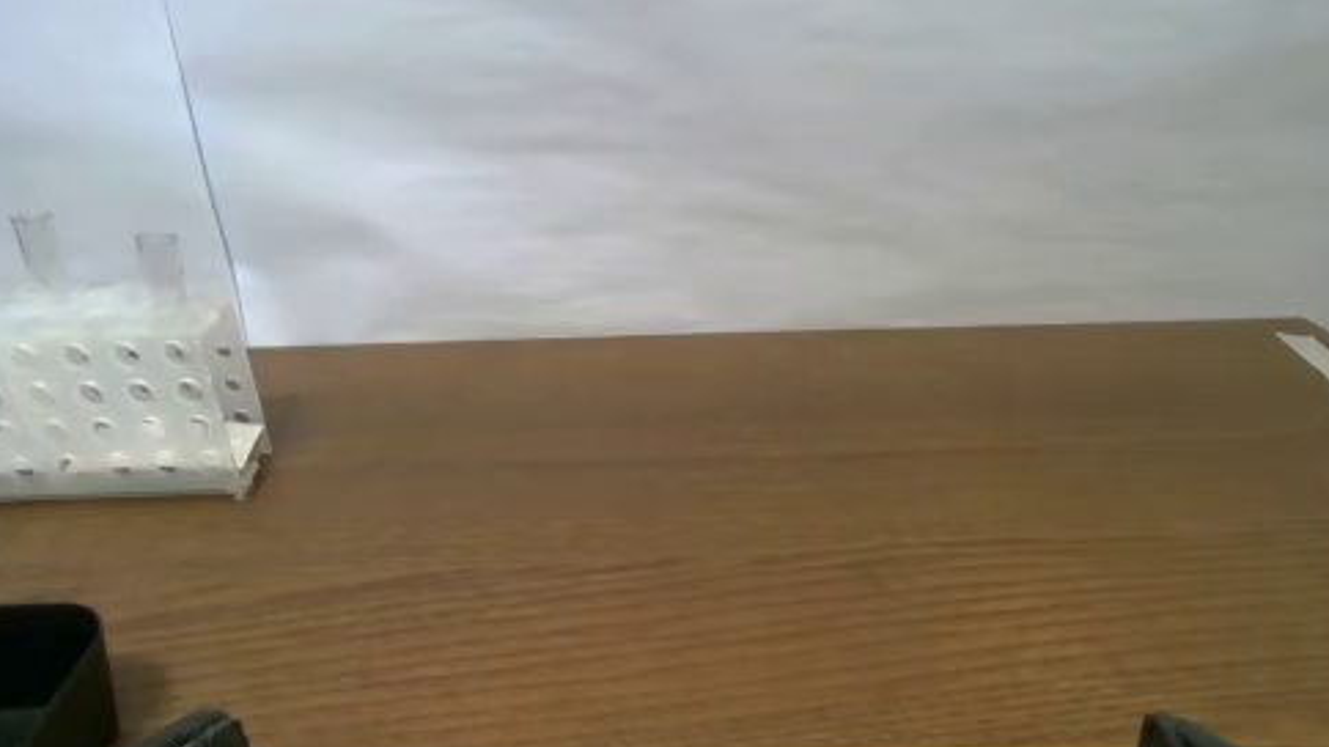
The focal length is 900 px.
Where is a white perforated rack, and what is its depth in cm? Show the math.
Location: (23, 391)
Edge pixels: (35, 288), (43, 499)
Size in the image = √((43 − 35)² + (499 − 288)²) = 211 px
Real size ≈ 10.2 cm
Distance from the camera = focal length × real size ÷ size in the image = 900 × 10.2 ÷ 211 = 43.5 cm
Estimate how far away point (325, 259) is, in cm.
57.9
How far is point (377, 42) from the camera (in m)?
0.52
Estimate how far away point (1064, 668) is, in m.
0.36
